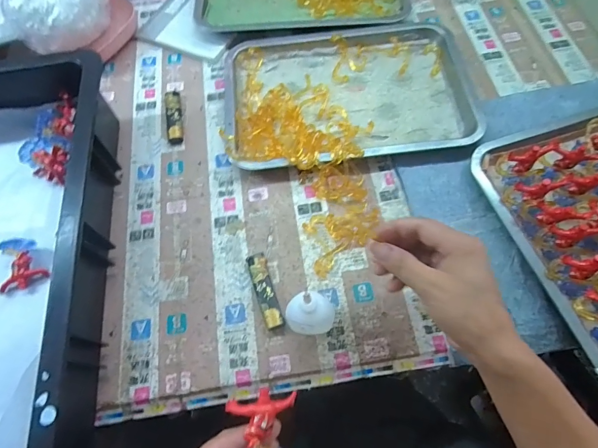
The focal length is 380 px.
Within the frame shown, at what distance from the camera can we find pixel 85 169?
361 millimetres

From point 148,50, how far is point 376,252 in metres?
0.456

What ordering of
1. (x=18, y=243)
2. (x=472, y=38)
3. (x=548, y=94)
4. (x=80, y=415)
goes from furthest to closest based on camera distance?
(x=472, y=38) → (x=548, y=94) → (x=18, y=243) → (x=80, y=415)

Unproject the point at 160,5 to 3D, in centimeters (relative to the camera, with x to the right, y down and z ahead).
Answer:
(-21.2, -33.6, 58.7)

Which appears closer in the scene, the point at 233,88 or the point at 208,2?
the point at 233,88

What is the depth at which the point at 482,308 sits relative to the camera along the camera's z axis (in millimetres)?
273

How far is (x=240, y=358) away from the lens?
0.369 metres

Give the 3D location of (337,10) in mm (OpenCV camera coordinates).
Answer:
(56, -313, 552)

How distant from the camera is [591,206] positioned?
0.371 m

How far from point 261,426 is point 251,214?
232 millimetres

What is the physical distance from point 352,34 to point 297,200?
261mm

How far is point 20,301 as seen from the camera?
40.3 cm

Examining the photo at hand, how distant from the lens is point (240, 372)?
0.364 m

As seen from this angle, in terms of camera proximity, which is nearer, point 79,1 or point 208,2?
point 79,1

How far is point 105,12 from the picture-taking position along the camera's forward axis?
21.22 inches

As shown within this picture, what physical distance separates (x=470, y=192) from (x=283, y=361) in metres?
0.277

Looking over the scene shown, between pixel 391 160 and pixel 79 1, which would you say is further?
pixel 79 1

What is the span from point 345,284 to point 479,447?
247 mm

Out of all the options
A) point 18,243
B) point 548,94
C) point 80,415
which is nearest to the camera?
point 80,415

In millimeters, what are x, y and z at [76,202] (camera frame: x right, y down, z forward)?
(-200, -19, 346)

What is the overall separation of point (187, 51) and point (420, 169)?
367 millimetres

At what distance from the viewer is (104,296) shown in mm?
400

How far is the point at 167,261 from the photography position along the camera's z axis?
0.416m
